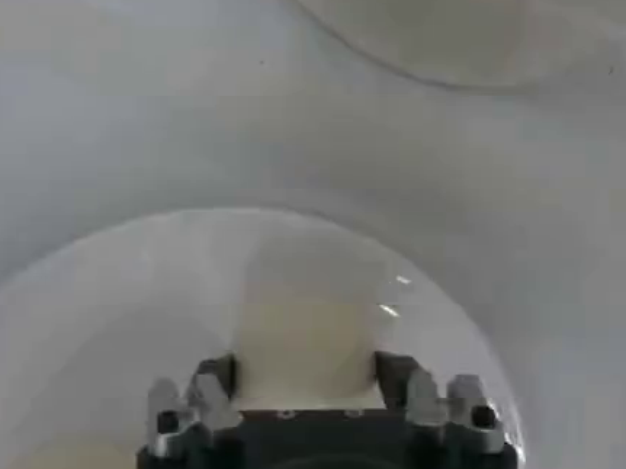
Question: The spot at (228, 151) — depth in millimeters? Tell me briefly.
Answer: 239mm.

Question: Give the depth of the spot at (474, 29) relative to the camera. Give it in millimeters. Tell me briefly.
Answer: Somewhere near 277mm.

Question: Which is at less depth: the spot at (225, 3) or the spot at (265, 230)? Answer in a sentence.
Answer: That's the spot at (265, 230).

Question: Give the 3D distance separating the spot at (313, 378) and the spot at (156, 372). Give it in millimeters. Tell me briefly.
Answer: Around 74mm.

Question: The spot at (156, 372) vs the spot at (535, 382): is the first one farther from the camera? (Y/N)
Answer: N.

Question: For the log: distance between the spot at (228, 151) and the spot at (474, 29) in millimeters? Tell me briefly.
Answer: 158mm or so.

Question: Distance of the spot at (313, 378) from the lens in millimeters? Tell me briefly.
Answer: Approximately 226mm.

